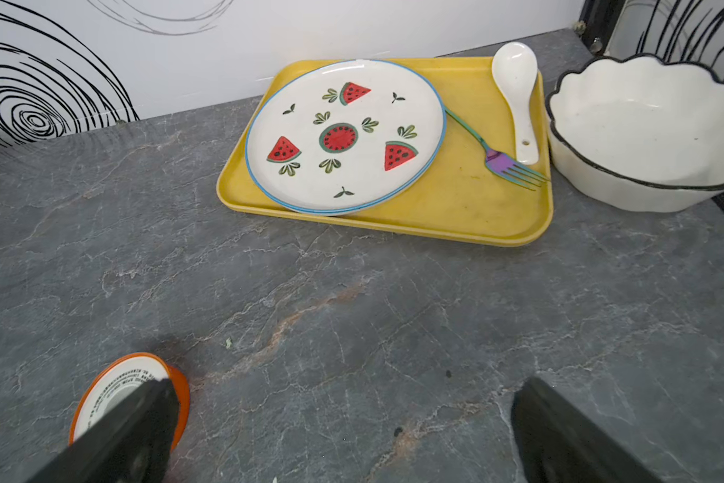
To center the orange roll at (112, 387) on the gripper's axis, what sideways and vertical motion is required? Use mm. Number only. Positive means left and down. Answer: (164, 137)
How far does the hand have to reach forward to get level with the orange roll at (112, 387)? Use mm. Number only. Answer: 103
